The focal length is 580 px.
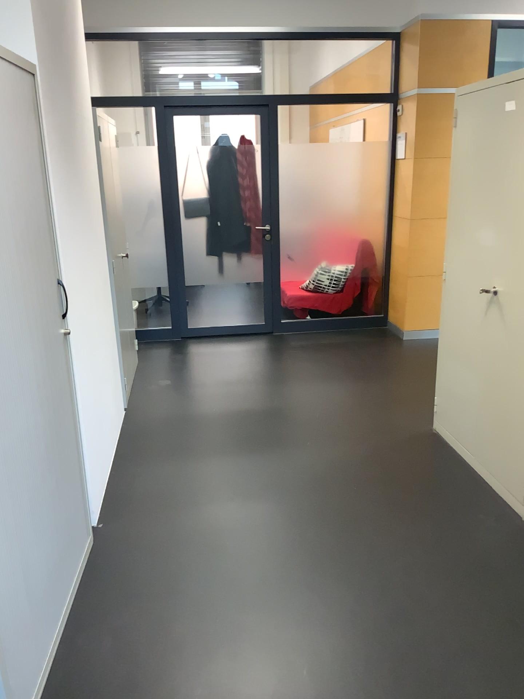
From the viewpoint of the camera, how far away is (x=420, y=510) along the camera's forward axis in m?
2.66

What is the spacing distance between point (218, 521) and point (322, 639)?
81cm

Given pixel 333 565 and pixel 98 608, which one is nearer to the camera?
pixel 98 608

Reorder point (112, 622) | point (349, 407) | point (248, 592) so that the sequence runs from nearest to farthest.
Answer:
point (112, 622) < point (248, 592) < point (349, 407)

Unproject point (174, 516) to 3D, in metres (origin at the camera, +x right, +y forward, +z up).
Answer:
(-0.40, 2.68, -0.81)

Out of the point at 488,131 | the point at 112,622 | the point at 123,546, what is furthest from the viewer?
the point at 488,131

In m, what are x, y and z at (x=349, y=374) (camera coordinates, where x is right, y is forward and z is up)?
(0.68, 4.44, -0.25)

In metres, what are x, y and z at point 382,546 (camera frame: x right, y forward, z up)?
(0.51, 2.42, -0.85)

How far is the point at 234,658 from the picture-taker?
1.89 m

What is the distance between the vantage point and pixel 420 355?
4773 millimetres

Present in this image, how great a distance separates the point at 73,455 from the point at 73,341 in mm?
445

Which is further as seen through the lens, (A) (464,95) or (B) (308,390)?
(B) (308,390)

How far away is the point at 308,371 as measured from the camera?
4.53 m

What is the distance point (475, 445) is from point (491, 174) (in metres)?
1.33

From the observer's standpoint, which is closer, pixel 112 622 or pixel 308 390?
pixel 112 622

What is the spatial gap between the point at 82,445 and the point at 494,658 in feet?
5.83

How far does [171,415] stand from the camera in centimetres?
380

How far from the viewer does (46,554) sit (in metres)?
1.88

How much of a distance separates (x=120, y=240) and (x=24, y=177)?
2.29 metres

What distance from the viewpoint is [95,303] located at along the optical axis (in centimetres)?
306

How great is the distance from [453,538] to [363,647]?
2.44ft

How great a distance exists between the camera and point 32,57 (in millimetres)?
1874

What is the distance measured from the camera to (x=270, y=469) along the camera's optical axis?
3.09 m
